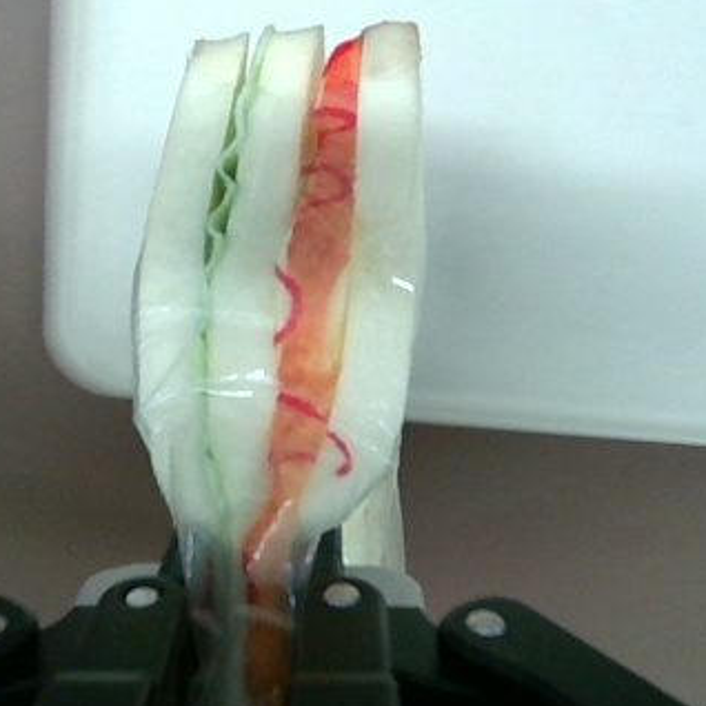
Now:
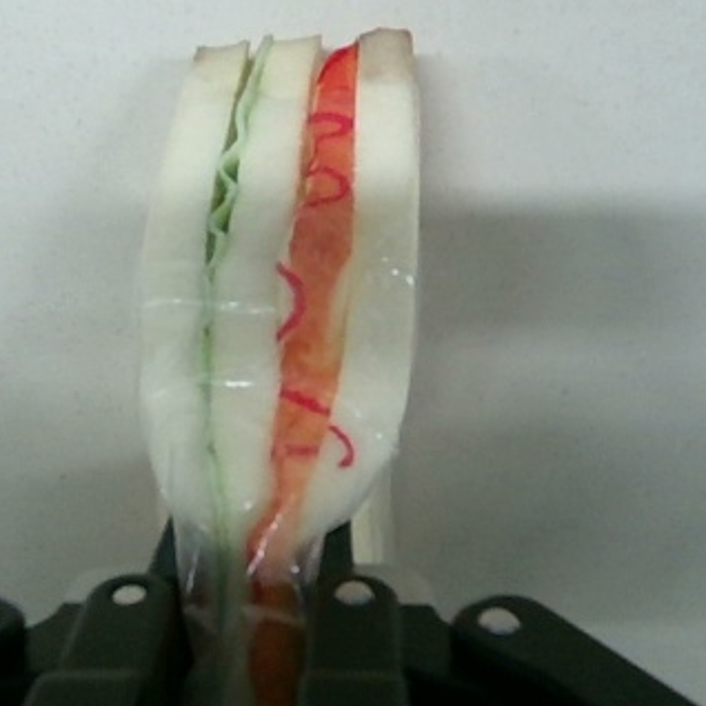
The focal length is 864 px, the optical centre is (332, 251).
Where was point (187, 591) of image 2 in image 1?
on the gripper
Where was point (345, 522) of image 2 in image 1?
on the gripper
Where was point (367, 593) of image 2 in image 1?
on the gripper
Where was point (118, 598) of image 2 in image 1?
on the gripper
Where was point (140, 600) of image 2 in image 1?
on the gripper
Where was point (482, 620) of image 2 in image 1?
on the gripper
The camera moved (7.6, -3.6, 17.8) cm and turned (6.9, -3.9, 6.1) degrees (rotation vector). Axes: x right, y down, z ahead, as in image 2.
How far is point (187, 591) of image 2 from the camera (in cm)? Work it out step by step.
Same point in image 1: it moves with the camera, so can't triangulate
Depth by eye ~ 12.7 cm
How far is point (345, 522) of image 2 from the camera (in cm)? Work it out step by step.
Same point in image 1: it moves with the camera, so can't triangulate
Depth by eye ~ 13.7 cm
